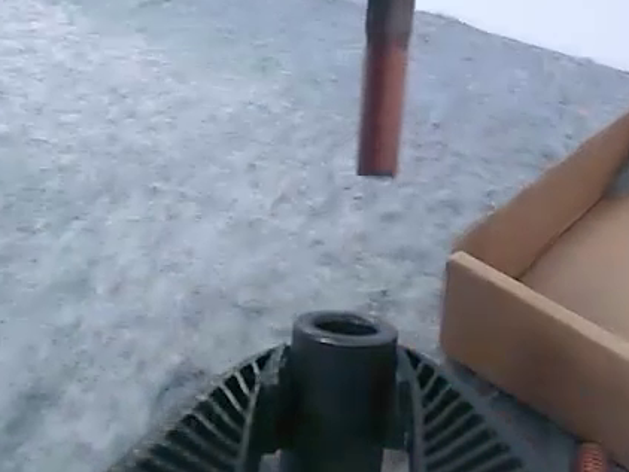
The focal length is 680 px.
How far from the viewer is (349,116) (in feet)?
1.075

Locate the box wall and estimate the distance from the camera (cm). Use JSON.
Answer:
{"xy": [592, 378], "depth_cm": 17.6}

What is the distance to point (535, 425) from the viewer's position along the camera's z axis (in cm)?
19.5

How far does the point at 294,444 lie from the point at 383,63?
0.073 m

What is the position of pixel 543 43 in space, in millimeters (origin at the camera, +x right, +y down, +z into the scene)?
(135, -114, 389)

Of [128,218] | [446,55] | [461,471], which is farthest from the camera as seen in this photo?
[446,55]

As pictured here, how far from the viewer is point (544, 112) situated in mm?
329

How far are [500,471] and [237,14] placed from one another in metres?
0.383

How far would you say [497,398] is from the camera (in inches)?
7.97

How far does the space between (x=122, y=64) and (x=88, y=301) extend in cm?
18.2

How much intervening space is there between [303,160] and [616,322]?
0.477ft

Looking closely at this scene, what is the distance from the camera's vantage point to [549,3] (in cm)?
37.9

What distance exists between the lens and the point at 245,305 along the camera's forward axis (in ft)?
0.761

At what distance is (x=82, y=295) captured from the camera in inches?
9.33

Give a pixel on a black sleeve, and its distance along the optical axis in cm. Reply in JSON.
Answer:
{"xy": [337, 425], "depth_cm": 11.7}

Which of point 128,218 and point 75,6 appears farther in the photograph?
point 75,6

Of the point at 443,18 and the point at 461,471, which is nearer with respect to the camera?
the point at 461,471

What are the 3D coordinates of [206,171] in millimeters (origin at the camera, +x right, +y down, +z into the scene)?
(-46, -28, 292)

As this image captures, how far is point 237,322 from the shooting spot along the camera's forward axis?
22.6cm
